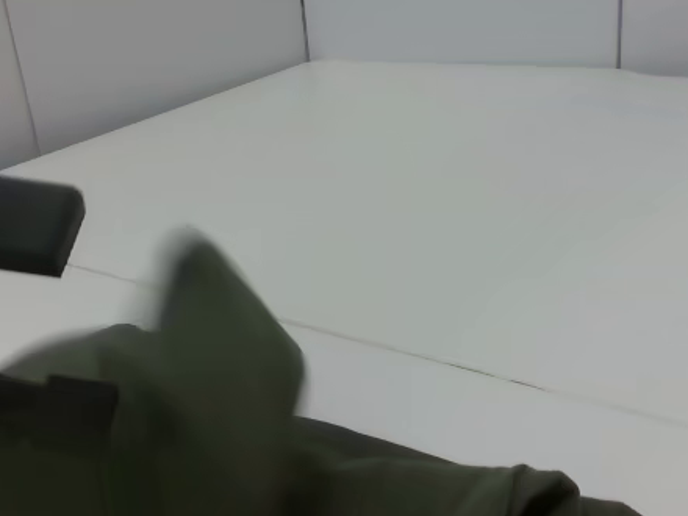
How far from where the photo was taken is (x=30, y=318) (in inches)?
22.36

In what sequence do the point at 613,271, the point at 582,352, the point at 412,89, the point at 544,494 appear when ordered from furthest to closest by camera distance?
the point at 412,89 → the point at 613,271 → the point at 582,352 → the point at 544,494

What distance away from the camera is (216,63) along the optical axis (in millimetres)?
1127

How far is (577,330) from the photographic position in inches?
18.75

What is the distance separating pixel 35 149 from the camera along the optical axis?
0.971m

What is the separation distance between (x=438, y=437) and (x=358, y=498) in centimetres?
6.7

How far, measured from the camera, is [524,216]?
63.1cm

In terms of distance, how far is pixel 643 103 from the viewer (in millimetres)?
861

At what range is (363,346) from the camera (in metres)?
0.484

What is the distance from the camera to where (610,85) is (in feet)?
3.076

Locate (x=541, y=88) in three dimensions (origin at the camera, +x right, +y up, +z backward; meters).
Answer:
(0.196, 0.168, -0.955)

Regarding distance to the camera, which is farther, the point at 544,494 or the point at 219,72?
the point at 219,72

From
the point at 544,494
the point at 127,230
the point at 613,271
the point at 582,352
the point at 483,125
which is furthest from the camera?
the point at 483,125

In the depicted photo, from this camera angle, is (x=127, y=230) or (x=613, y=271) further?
(x=127, y=230)

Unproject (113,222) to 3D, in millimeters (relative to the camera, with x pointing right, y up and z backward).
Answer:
(-177, 27, -719)

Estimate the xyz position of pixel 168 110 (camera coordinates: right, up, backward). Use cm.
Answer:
(-20.3, 17.1, -108.8)

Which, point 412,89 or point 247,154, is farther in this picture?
point 412,89

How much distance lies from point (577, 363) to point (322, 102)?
2.042 feet

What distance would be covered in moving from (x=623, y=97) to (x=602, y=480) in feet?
1.960

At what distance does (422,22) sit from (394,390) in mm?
748

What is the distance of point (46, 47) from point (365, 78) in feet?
1.172

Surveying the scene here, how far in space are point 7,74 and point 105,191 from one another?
0.225m

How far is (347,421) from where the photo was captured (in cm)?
42.0
